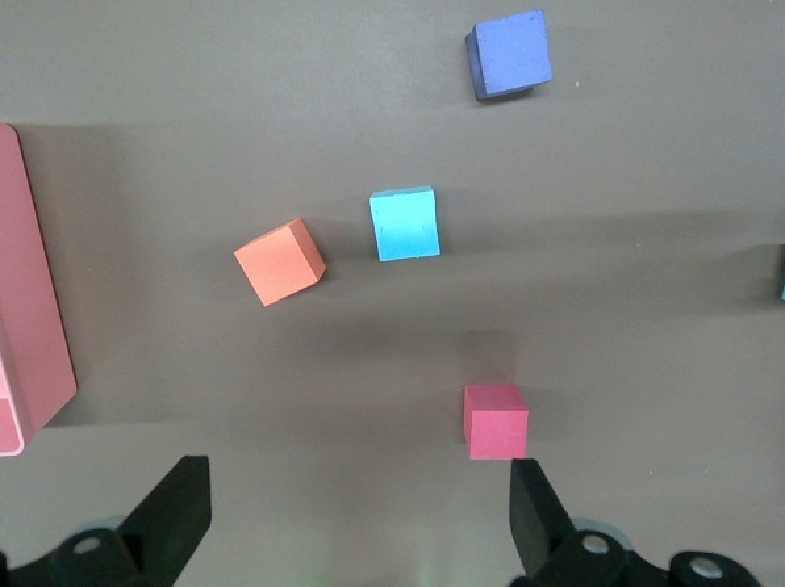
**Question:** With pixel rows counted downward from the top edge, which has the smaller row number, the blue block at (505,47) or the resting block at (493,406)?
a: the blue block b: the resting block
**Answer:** a

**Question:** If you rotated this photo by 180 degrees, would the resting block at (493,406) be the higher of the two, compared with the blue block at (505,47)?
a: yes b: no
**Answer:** a

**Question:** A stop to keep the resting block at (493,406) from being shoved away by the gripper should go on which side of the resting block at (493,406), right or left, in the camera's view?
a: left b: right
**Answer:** b

